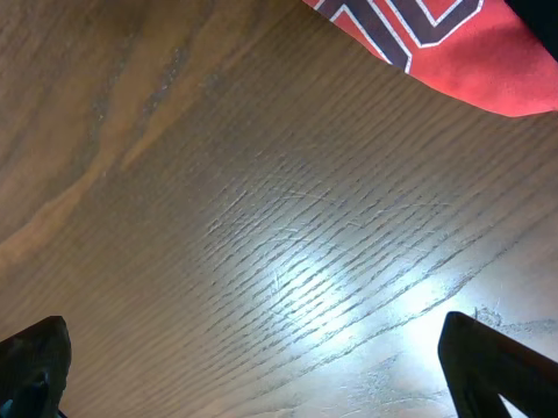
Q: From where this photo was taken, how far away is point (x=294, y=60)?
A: 175 mm
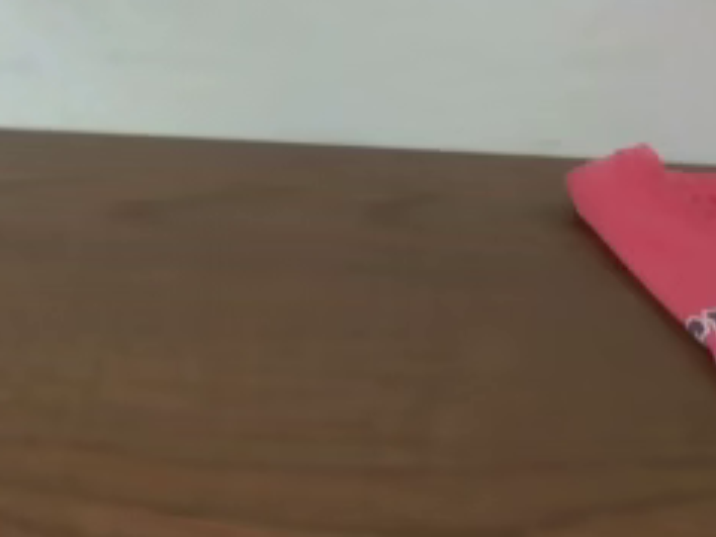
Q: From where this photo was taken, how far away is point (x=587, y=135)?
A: 597 mm
